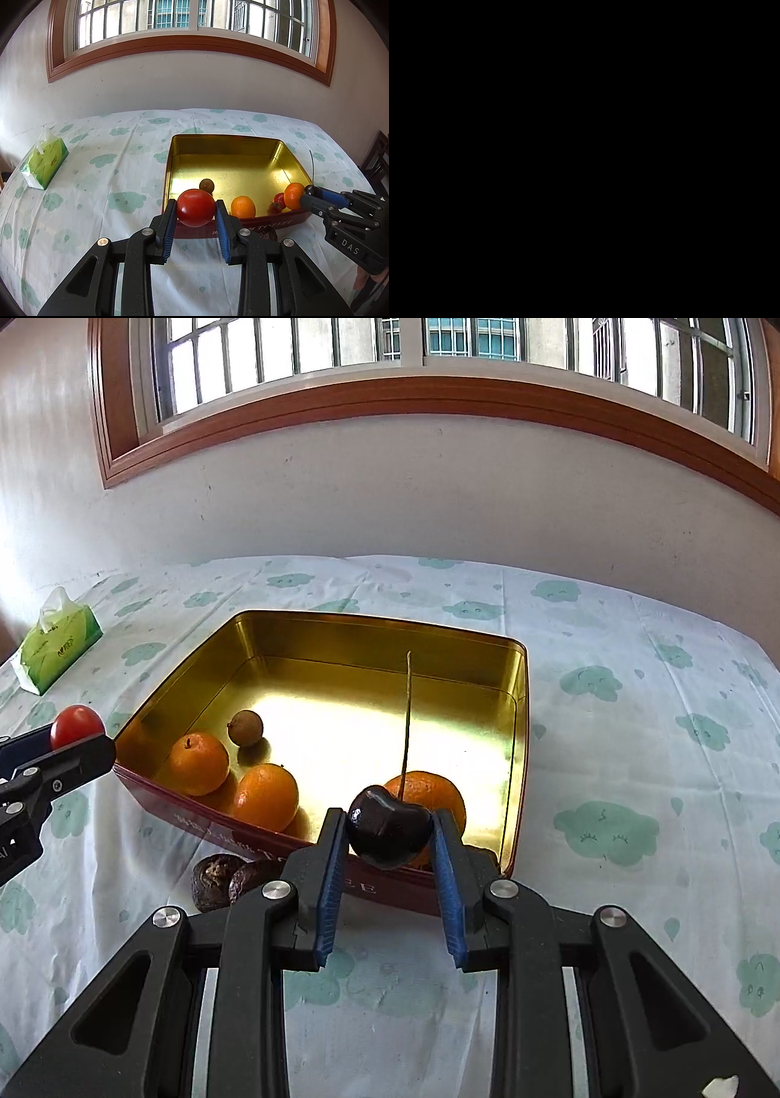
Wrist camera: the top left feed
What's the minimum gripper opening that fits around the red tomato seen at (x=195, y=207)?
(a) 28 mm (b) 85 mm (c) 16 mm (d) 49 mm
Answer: a
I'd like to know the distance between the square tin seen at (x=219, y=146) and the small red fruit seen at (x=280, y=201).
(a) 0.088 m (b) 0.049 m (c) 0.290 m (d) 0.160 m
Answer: d
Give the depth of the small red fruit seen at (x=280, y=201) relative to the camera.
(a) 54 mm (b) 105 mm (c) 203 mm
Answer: c
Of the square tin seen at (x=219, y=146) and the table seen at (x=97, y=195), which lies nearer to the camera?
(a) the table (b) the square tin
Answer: a
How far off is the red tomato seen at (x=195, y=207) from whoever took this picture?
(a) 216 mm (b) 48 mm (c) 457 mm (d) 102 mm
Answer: d
